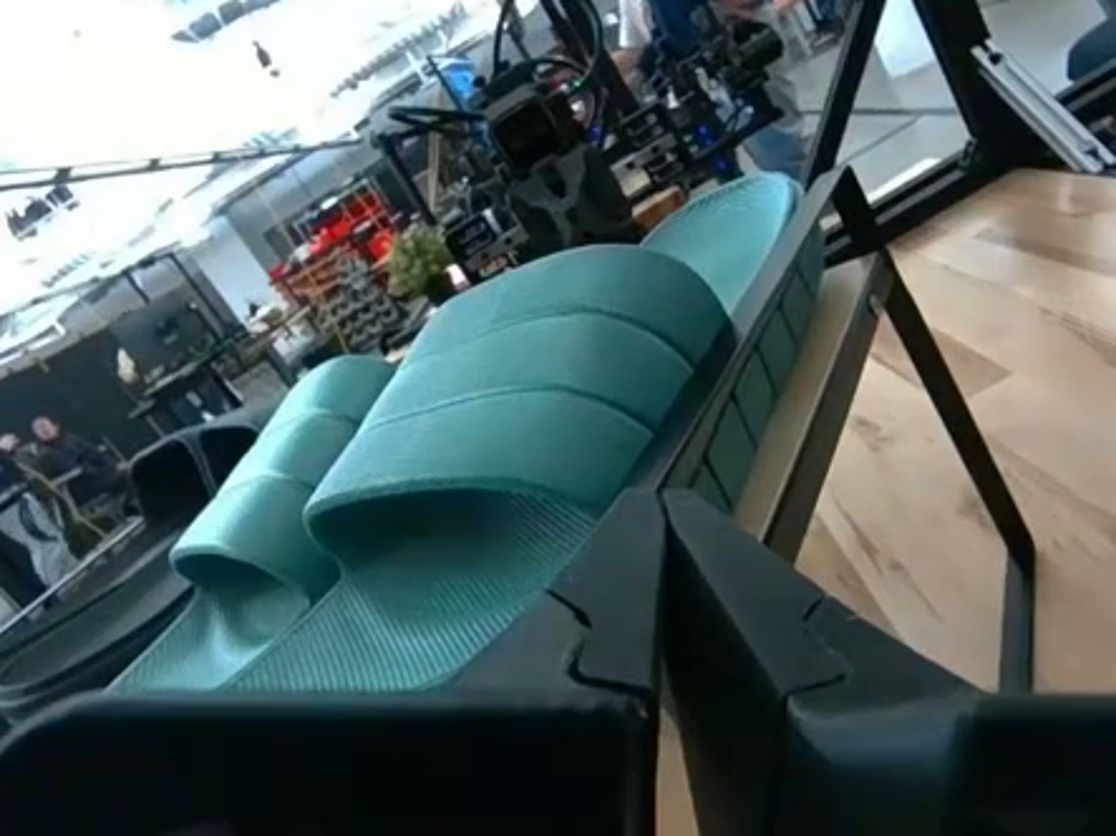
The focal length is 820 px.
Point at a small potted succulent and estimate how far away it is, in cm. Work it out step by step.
Pixel: (421, 258)
Endpoints: (421, 227), (421, 293)
Apparent size = 293 - 227 = 66 px
Real size ~ 16.9 cm
Distance = focal length * real size / apparent size = 820 * 16.9 / 66 = 210.0 cm
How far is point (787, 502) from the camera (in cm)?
17.5
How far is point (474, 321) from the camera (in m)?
0.201
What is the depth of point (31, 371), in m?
4.504
